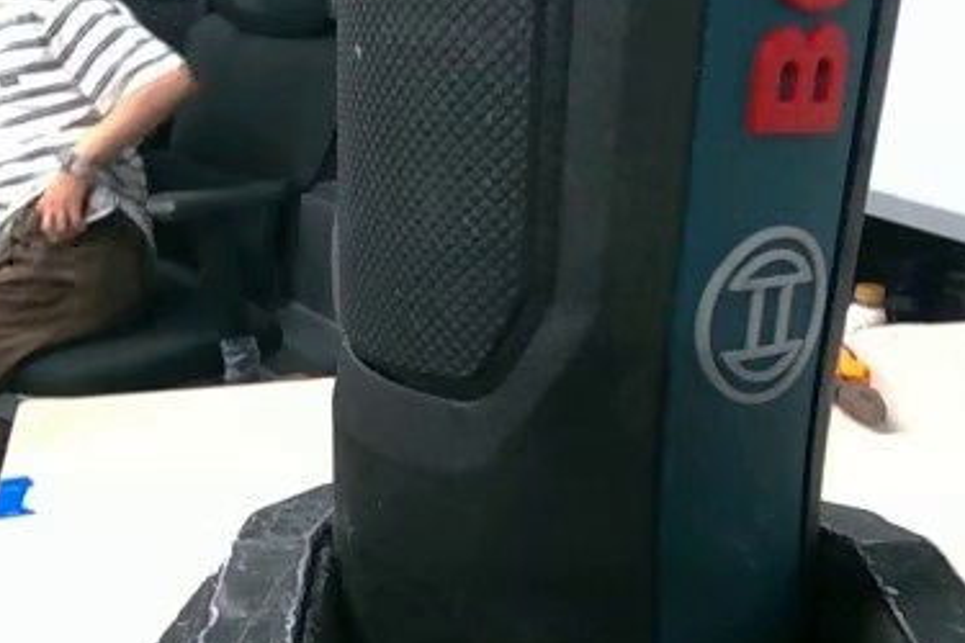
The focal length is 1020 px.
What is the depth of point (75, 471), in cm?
52.5
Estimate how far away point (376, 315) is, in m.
0.065
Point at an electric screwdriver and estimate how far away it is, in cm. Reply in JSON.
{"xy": [621, 1], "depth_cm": 5.5}
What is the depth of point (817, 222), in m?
0.062
